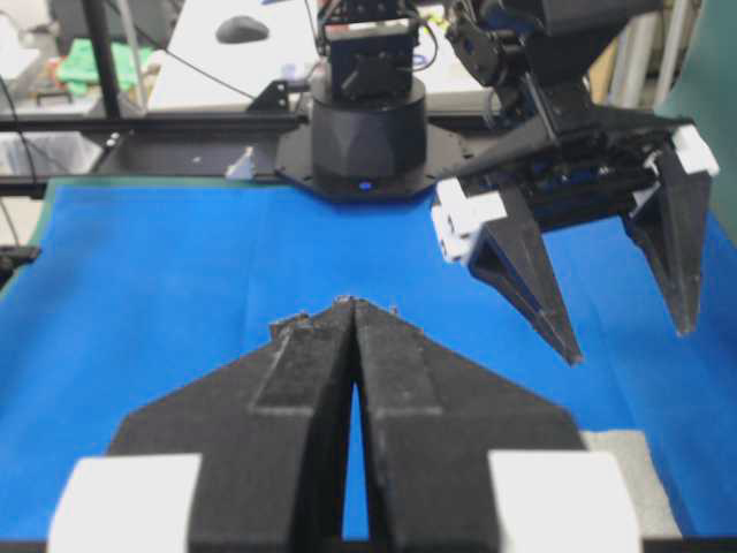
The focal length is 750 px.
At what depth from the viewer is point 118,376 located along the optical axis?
1.828 feet

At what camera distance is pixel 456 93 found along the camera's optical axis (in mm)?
1020

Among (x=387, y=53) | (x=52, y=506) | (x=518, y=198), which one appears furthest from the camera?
(x=387, y=53)

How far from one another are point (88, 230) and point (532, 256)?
1.710ft

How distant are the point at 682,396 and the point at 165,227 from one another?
48.5cm

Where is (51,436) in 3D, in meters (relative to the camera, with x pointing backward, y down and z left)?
(-0.508, 0.102, 0.213)

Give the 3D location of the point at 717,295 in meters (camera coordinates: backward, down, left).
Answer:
(-0.633, 0.007, -0.300)

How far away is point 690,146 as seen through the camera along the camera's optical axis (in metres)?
0.354

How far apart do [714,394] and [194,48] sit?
102.7 cm

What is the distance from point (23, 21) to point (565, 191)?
405.8 cm

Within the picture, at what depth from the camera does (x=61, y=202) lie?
0.774 m

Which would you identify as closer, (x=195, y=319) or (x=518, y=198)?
(x=518, y=198)

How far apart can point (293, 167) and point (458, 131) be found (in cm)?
22.9

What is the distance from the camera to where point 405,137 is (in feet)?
2.507

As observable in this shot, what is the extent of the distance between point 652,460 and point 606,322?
146mm

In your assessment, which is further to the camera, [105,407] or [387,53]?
[387,53]

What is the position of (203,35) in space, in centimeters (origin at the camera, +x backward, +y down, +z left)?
(-133.0, -44.8, 28.5)

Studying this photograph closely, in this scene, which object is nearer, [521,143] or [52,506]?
[521,143]

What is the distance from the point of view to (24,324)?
609 millimetres

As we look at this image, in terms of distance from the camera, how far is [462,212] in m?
0.353

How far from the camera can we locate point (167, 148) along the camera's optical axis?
88.9cm

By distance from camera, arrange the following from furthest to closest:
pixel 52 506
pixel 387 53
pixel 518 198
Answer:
pixel 387 53, pixel 52 506, pixel 518 198

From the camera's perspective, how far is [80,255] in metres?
0.692
